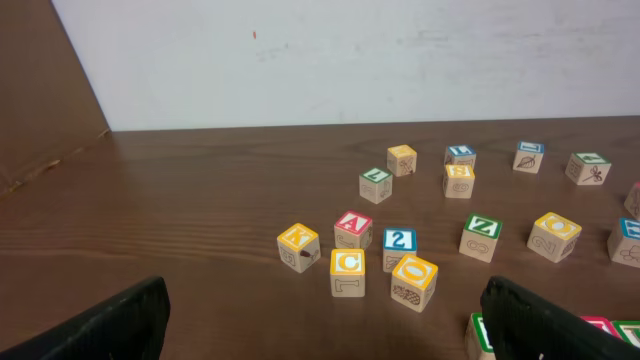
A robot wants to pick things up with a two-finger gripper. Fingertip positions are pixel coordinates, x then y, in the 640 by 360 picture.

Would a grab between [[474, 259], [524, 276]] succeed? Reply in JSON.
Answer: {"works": false, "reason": "finger_hits_object"}

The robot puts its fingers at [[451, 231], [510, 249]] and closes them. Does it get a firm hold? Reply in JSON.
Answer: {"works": true}

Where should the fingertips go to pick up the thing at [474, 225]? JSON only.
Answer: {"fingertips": [[452, 235], [507, 252]]}

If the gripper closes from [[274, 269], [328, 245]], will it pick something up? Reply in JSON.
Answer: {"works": true}

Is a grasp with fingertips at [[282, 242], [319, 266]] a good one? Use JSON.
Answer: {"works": true}

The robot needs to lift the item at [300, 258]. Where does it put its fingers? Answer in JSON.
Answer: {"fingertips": [[266, 256], [334, 254]]}

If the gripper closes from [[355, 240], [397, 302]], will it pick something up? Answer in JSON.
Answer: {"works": false, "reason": "slips"}

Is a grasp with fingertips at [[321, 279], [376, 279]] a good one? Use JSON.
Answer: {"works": true}

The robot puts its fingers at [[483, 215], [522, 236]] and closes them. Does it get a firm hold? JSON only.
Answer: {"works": false, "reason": "misses"}

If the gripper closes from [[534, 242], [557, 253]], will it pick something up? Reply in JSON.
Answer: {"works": false, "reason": "too_narrow"}

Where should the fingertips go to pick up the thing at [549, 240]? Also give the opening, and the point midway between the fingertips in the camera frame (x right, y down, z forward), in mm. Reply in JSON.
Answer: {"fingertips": [[521, 227], [582, 264]], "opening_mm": 60, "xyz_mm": [220, 62, 311]}

